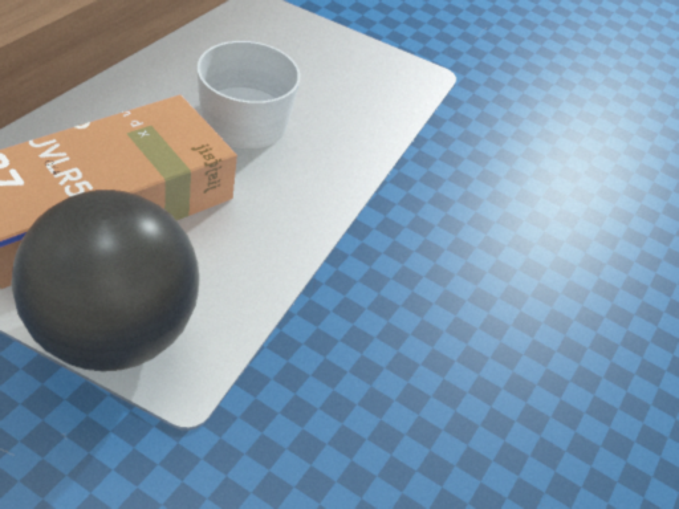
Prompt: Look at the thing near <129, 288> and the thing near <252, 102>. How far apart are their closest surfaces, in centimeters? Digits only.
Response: 9

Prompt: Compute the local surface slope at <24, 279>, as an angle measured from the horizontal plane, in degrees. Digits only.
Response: 63

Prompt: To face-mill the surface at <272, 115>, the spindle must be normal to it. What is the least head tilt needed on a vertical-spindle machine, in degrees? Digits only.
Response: 84

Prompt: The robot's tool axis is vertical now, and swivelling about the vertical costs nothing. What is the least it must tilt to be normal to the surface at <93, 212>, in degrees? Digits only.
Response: 9

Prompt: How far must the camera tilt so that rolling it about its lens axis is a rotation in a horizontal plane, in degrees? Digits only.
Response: 44

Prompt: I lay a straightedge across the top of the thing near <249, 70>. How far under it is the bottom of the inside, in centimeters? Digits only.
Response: 3

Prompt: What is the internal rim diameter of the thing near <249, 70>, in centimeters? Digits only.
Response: 5

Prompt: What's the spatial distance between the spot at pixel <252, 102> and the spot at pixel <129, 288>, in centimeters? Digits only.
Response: 15

